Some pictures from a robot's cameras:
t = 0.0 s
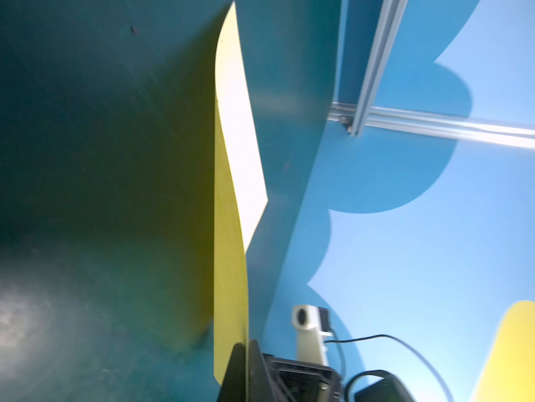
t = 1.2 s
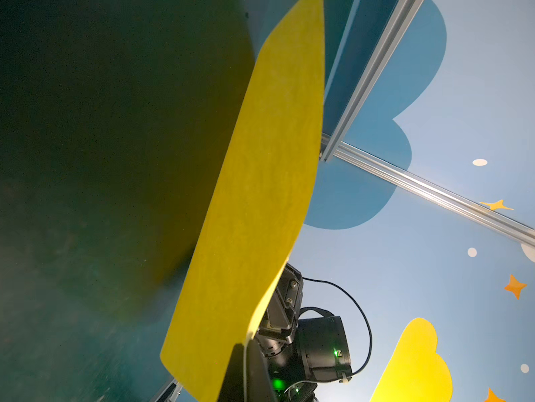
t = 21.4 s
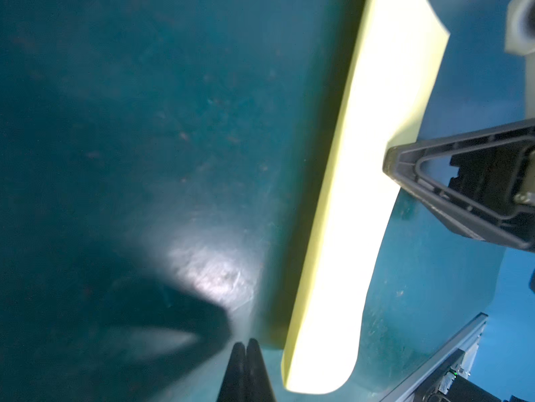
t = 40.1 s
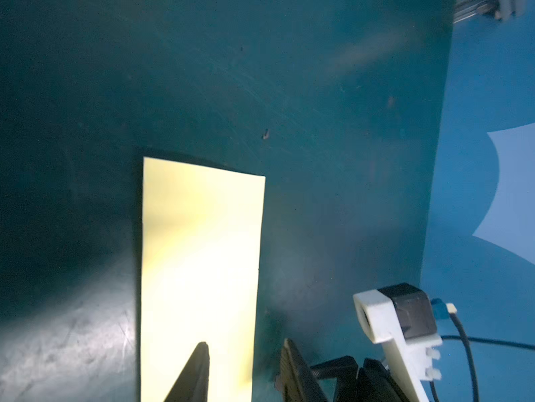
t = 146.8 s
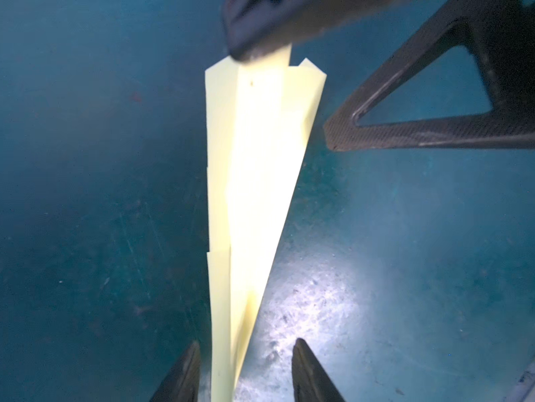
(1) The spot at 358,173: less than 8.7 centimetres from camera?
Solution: No.
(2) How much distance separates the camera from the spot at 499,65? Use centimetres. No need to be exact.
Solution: Approximately 8 centimetres.
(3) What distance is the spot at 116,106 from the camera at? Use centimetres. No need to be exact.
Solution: Approximately 13 centimetres.
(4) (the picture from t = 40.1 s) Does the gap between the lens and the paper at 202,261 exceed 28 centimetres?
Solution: No.
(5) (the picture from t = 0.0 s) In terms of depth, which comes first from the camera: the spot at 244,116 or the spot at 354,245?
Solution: The spot at 244,116.
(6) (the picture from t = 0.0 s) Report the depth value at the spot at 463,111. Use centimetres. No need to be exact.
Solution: Approximately 57 centimetres.
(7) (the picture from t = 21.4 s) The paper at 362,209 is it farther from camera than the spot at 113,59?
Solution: Yes.
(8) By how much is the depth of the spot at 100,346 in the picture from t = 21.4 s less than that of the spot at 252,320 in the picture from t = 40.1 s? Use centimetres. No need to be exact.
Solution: 12 centimetres.
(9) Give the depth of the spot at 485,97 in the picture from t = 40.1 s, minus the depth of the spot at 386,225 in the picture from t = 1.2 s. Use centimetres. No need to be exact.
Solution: -19 centimetres.
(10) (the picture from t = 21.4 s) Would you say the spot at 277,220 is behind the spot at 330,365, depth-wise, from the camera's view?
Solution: No.
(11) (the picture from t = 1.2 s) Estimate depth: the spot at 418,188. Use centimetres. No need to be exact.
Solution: Approximately 71 centimetres.
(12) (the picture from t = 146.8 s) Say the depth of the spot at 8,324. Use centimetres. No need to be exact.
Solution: Approximately 10 centimetres.
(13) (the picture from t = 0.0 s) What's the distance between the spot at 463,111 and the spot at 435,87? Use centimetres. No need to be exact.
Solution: Approximately 9 centimetres.
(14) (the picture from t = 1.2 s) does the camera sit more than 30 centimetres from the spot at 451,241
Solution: Yes.
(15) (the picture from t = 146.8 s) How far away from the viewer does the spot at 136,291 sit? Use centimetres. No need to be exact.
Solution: Approximately 12 centimetres.
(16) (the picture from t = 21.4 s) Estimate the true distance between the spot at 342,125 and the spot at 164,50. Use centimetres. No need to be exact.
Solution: Approximately 8 centimetres.
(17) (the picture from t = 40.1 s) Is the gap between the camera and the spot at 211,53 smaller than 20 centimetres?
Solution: Yes.
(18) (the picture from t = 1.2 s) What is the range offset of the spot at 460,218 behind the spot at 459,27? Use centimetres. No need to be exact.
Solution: Approximately 27 centimetres.
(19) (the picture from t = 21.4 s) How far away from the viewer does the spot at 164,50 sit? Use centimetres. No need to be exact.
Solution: Approximately 7 centimetres.
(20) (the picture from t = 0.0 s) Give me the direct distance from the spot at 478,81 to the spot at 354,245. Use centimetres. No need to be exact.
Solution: Approximately 39 centimetres.
